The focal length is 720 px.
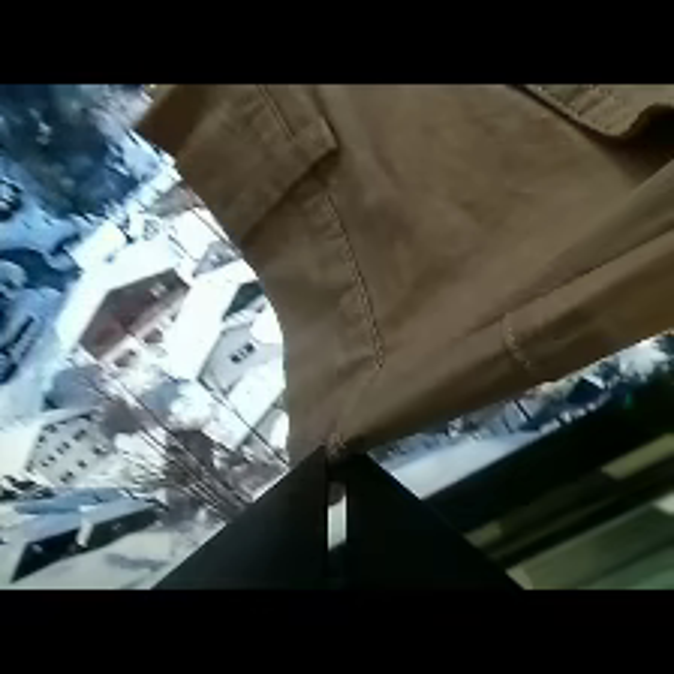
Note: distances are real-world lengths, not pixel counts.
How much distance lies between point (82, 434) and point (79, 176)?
0.138 m

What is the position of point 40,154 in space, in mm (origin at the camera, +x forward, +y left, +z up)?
(295, 112, 79)

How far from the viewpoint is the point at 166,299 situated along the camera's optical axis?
1.054 feet

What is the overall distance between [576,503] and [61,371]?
0.257m

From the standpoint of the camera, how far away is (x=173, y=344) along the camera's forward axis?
333 millimetres

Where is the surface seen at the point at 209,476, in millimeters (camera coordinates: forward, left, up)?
(370, 54, -66)

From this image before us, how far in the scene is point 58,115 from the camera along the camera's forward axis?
0.285m

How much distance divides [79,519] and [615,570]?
11.21 inches

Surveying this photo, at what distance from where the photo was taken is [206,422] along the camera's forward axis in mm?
352

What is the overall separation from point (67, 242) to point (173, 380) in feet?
0.259

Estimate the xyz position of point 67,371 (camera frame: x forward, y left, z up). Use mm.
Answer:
(350, 119, -11)

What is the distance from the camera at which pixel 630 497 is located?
0.343m

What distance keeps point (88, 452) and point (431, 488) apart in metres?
0.177

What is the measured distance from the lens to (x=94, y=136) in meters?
0.287

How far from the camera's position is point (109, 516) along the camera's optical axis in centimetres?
39.6

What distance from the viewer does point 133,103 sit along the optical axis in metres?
0.278

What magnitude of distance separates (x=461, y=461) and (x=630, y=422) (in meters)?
0.077

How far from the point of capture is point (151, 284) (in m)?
0.318
